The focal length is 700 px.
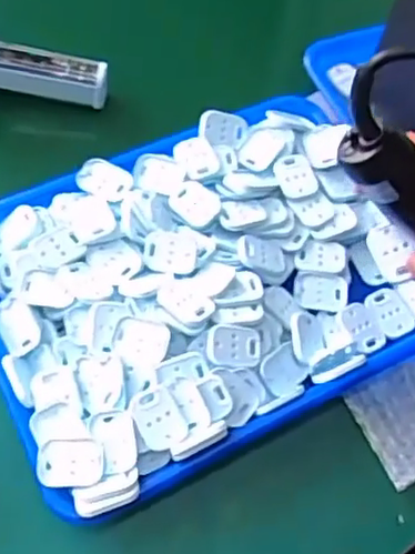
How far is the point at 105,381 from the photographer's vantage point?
48.0cm

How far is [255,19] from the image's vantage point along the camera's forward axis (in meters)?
0.871

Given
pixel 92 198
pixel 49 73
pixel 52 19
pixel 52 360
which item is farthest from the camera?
pixel 52 19

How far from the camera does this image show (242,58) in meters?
0.886

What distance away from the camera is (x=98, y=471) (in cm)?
45.5

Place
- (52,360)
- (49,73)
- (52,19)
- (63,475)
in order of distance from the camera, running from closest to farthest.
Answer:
1. (63,475)
2. (52,360)
3. (49,73)
4. (52,19)

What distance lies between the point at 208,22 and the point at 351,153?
0.525 m

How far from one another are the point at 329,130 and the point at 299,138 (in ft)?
0.089

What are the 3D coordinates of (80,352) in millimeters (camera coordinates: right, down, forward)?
(-89, 53, 498)

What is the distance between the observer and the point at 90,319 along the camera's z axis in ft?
1.648

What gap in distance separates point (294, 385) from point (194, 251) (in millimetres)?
123

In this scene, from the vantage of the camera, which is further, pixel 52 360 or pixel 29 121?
pixel 29 121

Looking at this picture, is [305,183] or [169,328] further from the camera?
[305,183]

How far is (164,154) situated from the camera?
0.576 metres

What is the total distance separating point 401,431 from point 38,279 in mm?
285

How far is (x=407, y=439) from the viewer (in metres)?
0.507

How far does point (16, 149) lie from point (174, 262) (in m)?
0.246

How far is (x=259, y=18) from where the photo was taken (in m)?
0.872

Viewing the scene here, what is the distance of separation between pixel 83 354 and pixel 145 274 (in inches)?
3.02

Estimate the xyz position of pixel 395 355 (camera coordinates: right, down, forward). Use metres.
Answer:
(0.138, 0.057, 0.514)

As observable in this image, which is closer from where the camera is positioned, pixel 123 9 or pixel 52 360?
pixel 52 360

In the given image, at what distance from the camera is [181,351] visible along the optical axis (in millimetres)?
500

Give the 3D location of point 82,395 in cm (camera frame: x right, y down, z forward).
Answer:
(-8.4, 8.0, 48.0)
